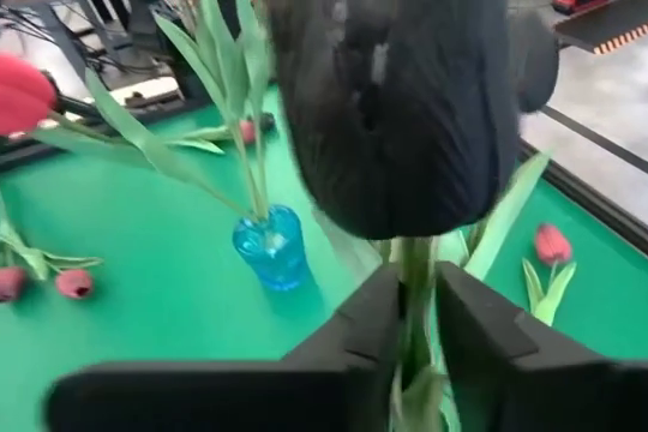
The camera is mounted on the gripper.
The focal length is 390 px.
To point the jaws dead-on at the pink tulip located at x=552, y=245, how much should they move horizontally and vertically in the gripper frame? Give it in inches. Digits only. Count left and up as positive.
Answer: -6.9, -4.9
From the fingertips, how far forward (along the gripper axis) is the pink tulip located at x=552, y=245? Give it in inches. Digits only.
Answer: 11.3
